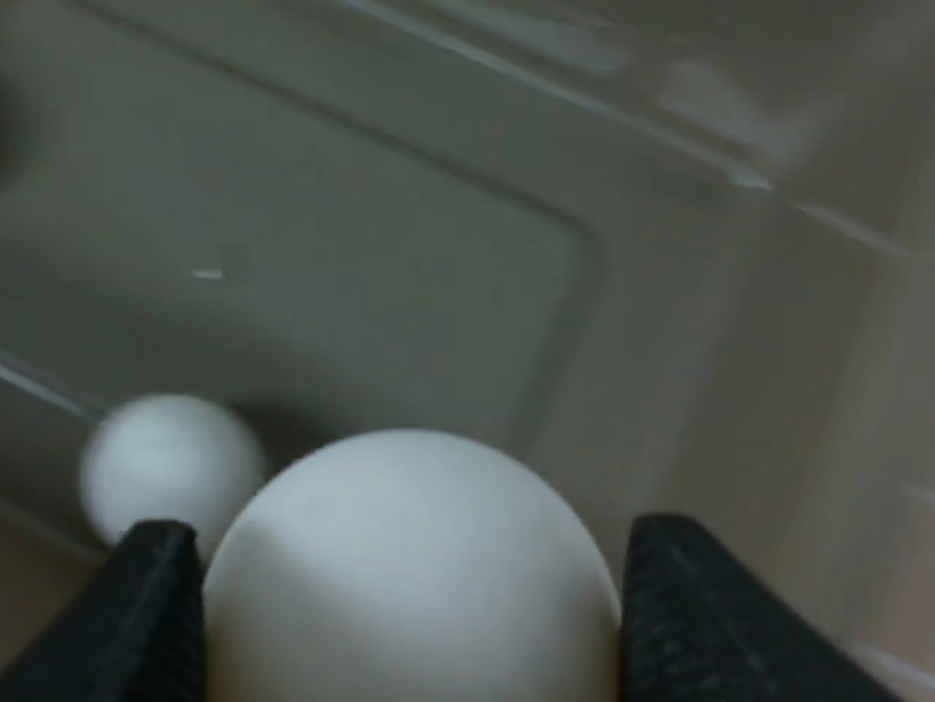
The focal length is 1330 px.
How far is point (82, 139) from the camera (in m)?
0.343
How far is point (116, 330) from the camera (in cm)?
33.0
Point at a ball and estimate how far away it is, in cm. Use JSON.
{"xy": [406, 595], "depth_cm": 10.4}
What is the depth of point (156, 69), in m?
0.347
